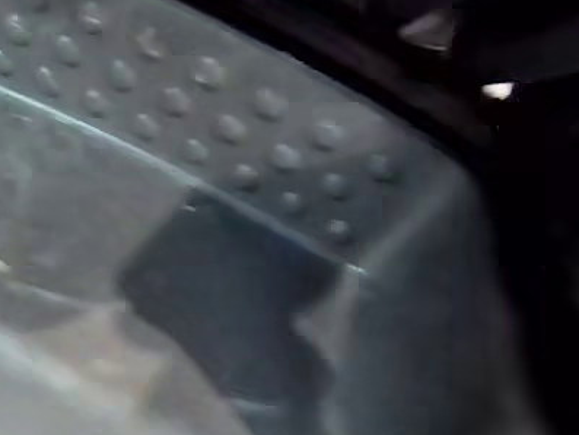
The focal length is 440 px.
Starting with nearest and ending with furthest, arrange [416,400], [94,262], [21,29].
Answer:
[416,400] < [21,29] < [94,262]

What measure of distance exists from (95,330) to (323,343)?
0.397 ft

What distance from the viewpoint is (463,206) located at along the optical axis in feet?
0.202

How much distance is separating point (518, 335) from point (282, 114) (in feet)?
0.204

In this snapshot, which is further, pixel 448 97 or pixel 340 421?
pixel 340 421

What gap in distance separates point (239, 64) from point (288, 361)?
8.1 cm

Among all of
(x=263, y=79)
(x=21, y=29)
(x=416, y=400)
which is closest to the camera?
(x=416, y=400)

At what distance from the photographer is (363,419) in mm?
77

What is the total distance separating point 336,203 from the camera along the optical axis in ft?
0.223

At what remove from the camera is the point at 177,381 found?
16.0 cm

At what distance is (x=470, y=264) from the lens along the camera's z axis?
0.204 feet

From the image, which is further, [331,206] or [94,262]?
[94,262]

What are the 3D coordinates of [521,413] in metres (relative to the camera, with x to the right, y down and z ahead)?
(0.034, 0.029, 0.064)

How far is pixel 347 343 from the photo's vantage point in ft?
0.244

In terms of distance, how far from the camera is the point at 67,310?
16.5cm

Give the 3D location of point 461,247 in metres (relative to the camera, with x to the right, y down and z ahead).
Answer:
(0.024, 0.004, 0.062)

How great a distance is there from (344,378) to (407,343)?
0.014 meters

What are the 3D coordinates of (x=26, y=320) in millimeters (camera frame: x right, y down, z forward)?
(-104, 41, 169)

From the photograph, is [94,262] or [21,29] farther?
[94,262]

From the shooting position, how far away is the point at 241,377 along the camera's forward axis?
154 millimetres

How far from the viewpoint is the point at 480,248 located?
0.061 metres

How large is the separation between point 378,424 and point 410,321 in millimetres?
21

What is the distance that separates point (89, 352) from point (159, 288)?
4.4 centimetres
